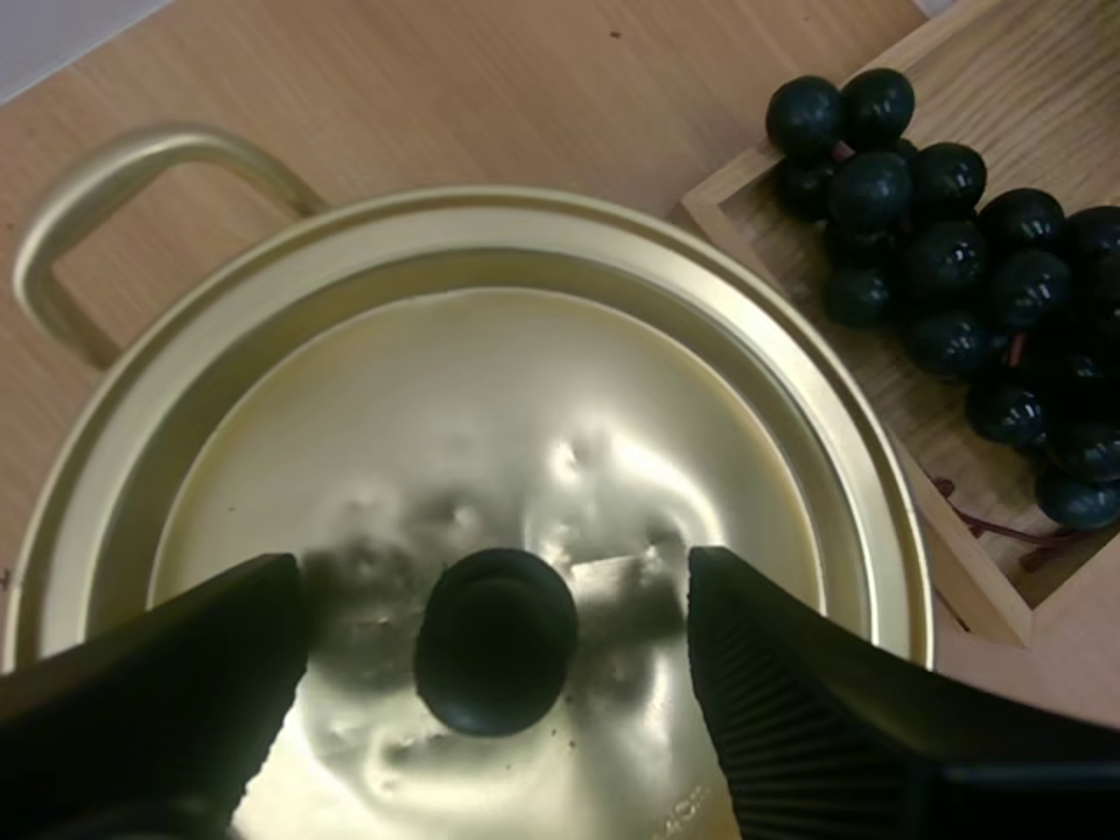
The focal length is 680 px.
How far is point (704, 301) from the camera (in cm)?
13.9
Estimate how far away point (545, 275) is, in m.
0.139
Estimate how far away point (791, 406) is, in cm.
14.0
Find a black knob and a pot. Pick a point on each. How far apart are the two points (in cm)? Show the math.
Black knob: pixel (496, 639), depth: about 10.1 cm
Pot: pixel (709, 412), depth: about 14.0 cm
Gap across the image: about 5.2 cm
Depth gap = 14.0 - 10.1 = 3.9 cm
Distance = sqrt(gap across the image^2 + depth gap^2) = sqrt(5.2^2 + 3.9^2) = 6.5 cm
